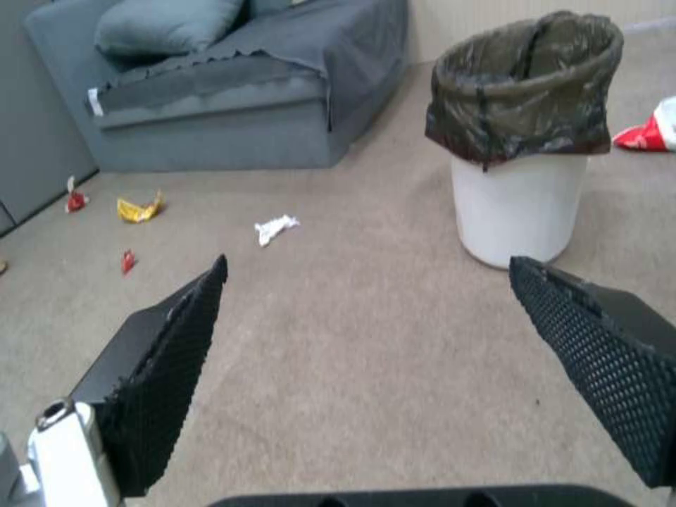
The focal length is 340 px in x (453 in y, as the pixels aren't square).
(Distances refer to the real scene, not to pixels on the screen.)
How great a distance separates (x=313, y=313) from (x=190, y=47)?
1204 millimetres

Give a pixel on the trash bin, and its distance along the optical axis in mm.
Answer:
(520, 170), 519 mm

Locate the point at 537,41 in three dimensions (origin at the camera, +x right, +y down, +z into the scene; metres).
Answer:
(0.361, -0.292, 0.615)

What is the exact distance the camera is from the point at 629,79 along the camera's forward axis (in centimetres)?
99.0

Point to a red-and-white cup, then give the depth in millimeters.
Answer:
(74, 201), 1506 millimeters

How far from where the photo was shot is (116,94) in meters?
1.42

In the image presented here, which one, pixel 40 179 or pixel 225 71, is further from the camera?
pixel 40 179

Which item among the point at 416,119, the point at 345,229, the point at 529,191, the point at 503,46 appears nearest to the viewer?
the point at 529,191

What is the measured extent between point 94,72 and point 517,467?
2.02m

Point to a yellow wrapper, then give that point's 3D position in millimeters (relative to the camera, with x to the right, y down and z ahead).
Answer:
(138, 210), at (-714, -131, 1245)

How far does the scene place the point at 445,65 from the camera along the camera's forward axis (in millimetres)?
611

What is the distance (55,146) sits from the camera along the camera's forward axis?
1665 millimetres

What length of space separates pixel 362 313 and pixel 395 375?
13.5 centimetres

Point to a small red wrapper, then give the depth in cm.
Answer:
(127,260), 102.3 cm

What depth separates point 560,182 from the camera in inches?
20.83

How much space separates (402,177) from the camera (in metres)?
0.95

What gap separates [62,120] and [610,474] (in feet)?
7.23

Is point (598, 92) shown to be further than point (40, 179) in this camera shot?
No

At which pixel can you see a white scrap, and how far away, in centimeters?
[275, 229], 91.1 centimeters

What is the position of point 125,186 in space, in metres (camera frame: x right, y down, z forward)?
(-0.944, -0.242, 1.546)

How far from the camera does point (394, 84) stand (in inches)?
56.84

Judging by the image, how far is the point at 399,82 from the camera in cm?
152.3
